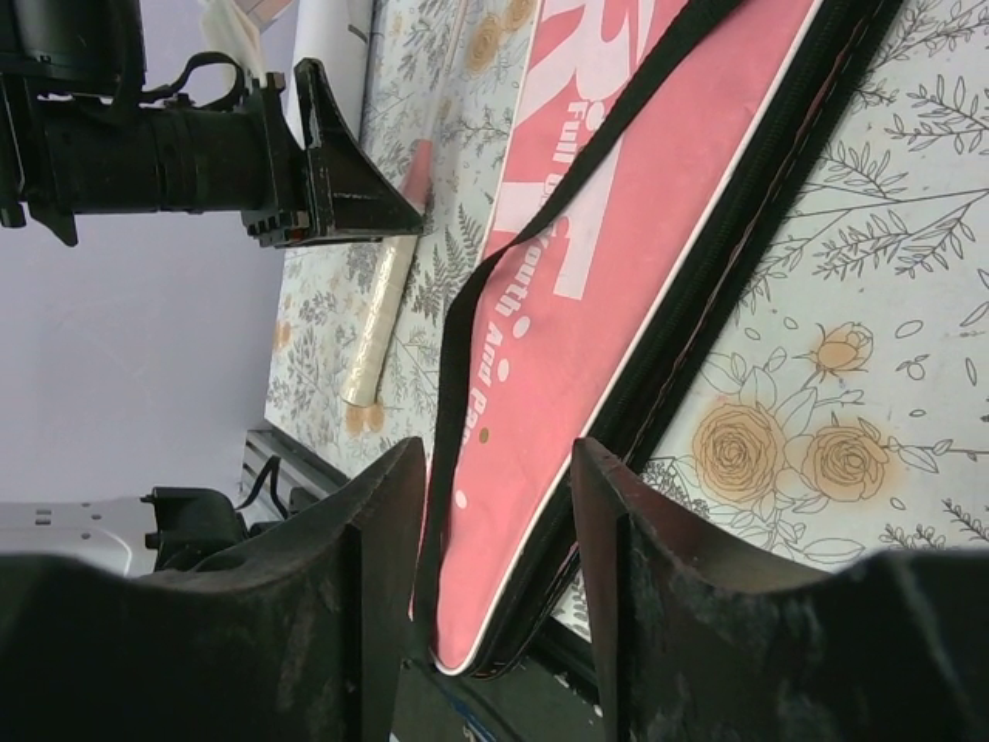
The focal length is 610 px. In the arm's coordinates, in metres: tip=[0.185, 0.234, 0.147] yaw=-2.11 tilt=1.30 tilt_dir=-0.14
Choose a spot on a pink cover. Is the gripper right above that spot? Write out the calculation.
Pink cover: at (567, 302)
Spot straight below the gripper: (783, 471)
Error right in the picture ≈ -0.076 m
Error up in the picture ≈ 0.080 m
Picture right, in the arm's axes = (cos(yaw), sin(yaw)) = (cos(-2.11), sin(-2.11)) = (-0.513, -0.858)
Picture up, in the arm's axes = (-sin(yaw), cos(yaw)) = (0.858, -0.513)
Move = error right · picture right + error up · picture up = -0.076 · (-0.513, -0.858) + 0.080 · (0.858, -0.513) = (0.108, 0.024) m
Target = tip + move = (0.185, 0.234) + (0.108, 0.024) = (0.293, 0.258) m
Distance to move = √(0.108² + 0.024²) = 0.111 m
Lined up (within 0.02 m)? 0.111 ≥ 0.02, so no
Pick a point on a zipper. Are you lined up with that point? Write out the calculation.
Zipper: at (637, 390)
Spot straight below the gripper: (783, 471)
Error right in the picture ≈ -0.046 m
Error up in the picture ≈ 0.036 m
Picture right, in the arm's axes = (cos(yaw), sin(yaw)) = (cos(-2.11), sin(-2.11)) = (-0.513, -0.858)
Picture up, in the arm's axes = (-sin(yaw), cos(yaw)) = (0.858, -0.513)
Move = error right · picture right + error up · picture up = -0.046 · (-0.513, -0.858) + 0.036 · (0.858, -0.513) = (0.054, 0.021) m
Target = tip + move = (0.185, 0.234) + (0.054, 0.021) = (0.239, 0.255) m
Distance to move = √(0.054² + 0.021²) = 0.058 m
Lined up (within 0.02 m)? 0.058 ≥ 0.02, so no
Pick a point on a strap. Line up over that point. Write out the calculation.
Strap: at (674, 50)
Spot straight below the gripper: (783, 471)
Error right in the picture ≈ -0.004 m
Error up in the picture ≈ 0.165 m
Picture right, in the arm's axes = (cos(yaw), sin(yaw)) = (cos(-2.11), sin(-2.11)) = (-0.513, -0.858)
Picture up, in the arm's axes = (-sin(yaw), cos(yaw)) = (0.858, -0.513)
Move = error right · picture right + error up · picture up = -0.004 · (-0.513, -0.858) + 0.165 · (0.858, -0.513) = (0.144, -0.081) m
Target = tip + move = (0.185, 0.234) + (0.144, -0.081) = (0.329, 0.153) m
Distance to move = √(0.144² + (-0.081)²) = 0.165 m
Lined up already (within 0.02 m)? 0.165 ≥ 0.02, so no
